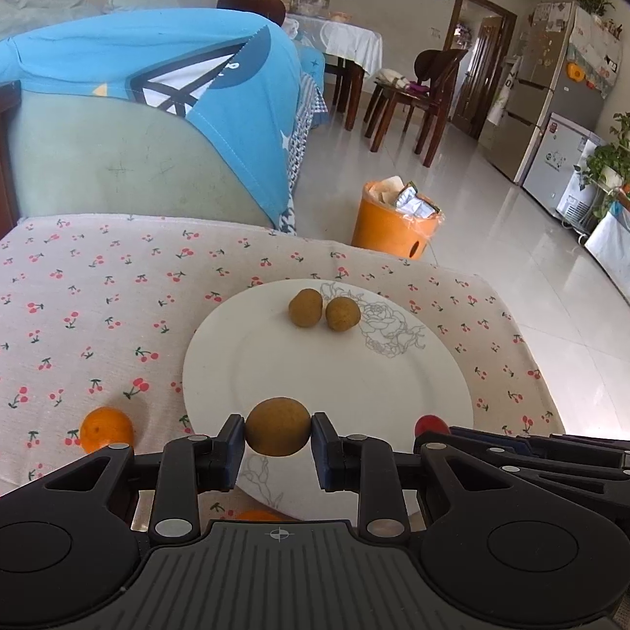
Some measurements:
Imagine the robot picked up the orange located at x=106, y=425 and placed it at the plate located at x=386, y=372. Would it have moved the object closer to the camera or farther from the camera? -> Farther
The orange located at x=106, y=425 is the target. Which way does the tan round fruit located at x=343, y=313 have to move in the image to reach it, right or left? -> Left
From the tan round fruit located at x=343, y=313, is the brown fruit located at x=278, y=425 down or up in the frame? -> Down
